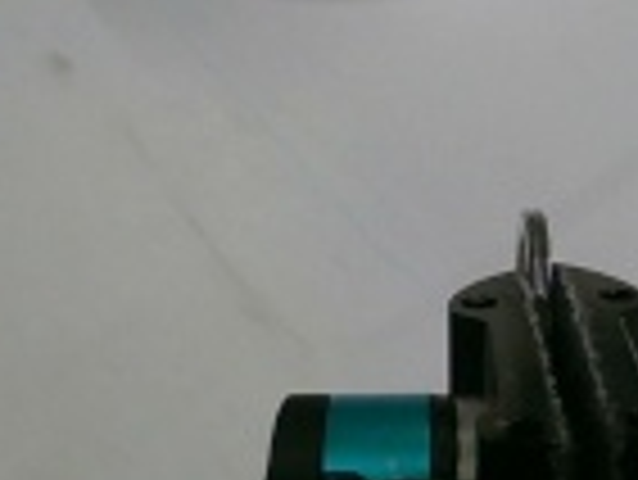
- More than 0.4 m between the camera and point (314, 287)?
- Nope
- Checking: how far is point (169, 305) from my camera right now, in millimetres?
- 287 mm, roughly.
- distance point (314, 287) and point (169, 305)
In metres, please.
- roughly 0.042 m
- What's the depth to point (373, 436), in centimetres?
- I'd say 8.7 cm.
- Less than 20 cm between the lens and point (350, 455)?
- Yep
